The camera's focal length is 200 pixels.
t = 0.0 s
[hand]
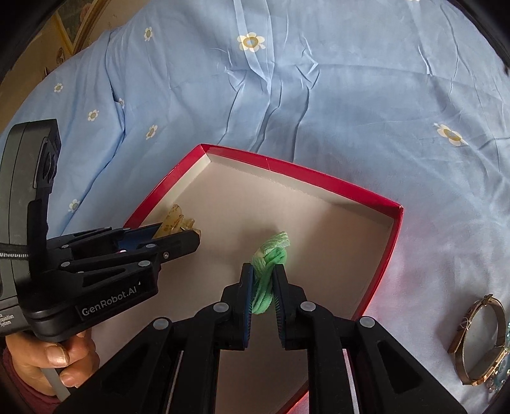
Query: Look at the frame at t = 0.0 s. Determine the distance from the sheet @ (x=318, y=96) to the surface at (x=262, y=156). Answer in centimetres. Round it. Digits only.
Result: 16
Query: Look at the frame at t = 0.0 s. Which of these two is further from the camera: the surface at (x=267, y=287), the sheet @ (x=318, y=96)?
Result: sheet @ (x=318, y=96)
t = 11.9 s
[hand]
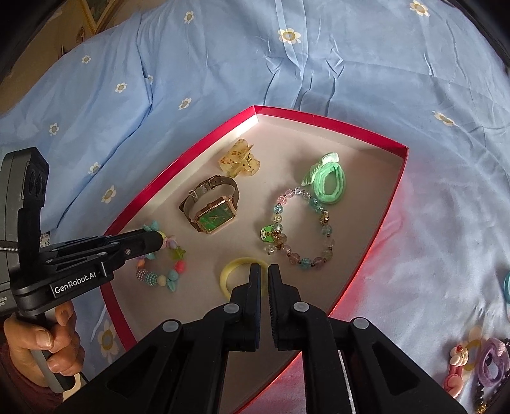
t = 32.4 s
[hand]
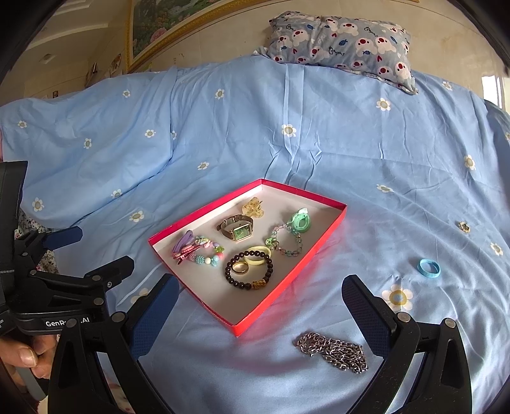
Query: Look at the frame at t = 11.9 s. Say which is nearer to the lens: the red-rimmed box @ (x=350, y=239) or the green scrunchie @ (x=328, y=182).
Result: red-rimmed box
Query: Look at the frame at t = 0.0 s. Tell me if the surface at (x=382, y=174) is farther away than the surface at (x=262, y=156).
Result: No.
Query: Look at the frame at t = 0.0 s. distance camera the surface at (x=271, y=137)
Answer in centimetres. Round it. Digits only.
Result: 23
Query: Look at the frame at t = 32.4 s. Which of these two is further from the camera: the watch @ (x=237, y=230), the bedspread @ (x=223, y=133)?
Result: bedspread
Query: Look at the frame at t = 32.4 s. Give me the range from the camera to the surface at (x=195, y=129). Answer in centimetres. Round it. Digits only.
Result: 72
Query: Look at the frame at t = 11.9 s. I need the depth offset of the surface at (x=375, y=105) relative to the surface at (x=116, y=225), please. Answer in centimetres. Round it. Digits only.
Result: 4
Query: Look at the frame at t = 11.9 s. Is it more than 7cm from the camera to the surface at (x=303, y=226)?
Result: Yes.
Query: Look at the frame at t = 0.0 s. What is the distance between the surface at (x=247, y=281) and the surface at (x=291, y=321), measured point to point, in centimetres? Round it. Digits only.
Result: 3
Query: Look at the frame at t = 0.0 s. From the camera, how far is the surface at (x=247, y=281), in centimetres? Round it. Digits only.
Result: 10
